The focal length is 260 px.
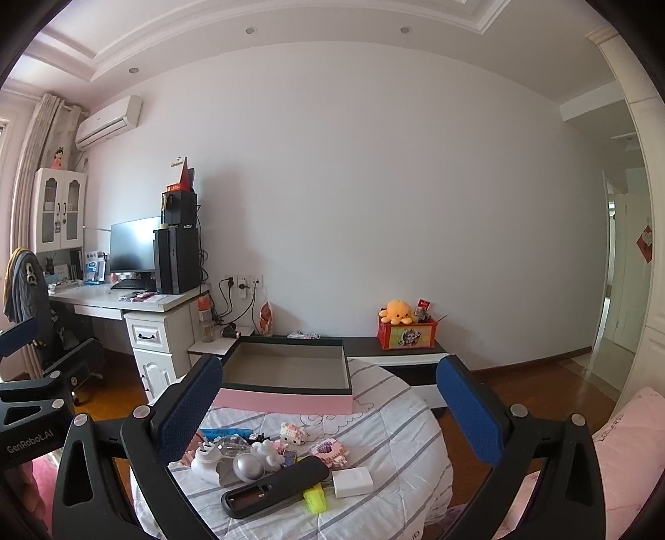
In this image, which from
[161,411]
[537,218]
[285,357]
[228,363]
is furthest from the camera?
[537,218]

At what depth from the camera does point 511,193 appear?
4.788 ft

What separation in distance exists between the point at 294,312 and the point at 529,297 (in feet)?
6.00

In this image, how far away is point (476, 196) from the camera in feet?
4.83

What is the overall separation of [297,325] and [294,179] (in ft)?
2.99

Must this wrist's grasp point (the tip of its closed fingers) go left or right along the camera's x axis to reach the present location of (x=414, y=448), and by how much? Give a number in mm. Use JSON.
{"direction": "right", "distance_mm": 136}

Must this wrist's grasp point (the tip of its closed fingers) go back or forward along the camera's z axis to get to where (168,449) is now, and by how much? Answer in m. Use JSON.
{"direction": "back", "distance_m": 0.071}

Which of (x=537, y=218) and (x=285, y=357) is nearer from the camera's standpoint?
(x=285, y=357)

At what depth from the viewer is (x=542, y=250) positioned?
1.52m

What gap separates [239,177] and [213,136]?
40.5 cm

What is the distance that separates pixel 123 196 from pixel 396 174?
205.0 centimetres

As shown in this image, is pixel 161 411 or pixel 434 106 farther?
pixel 434 106

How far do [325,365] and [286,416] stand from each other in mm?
209

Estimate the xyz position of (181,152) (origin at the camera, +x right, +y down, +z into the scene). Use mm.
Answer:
(-1034, -937, 1424)

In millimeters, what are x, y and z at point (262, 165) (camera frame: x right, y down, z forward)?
(-404, -745, 1450)

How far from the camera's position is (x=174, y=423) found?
0.214ft

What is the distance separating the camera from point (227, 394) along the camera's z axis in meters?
0.42

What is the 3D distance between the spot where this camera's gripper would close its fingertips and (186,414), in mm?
77

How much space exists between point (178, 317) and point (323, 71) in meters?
1.83

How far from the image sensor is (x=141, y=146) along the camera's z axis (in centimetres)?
140.5

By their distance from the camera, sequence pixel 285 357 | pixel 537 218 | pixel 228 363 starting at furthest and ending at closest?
pixel 537 218 → pixel 285 357 → pixel 228 363

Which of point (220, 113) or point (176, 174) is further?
point (220, 113)

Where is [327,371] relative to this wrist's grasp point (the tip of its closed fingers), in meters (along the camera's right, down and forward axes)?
(-0.001, 0.172, 0.458)

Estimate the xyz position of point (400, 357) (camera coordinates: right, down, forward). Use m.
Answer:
(0.401, 0.399, 1.321)

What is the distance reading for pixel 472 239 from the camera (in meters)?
1.52

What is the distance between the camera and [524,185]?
144.3cm

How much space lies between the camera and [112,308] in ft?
3.35
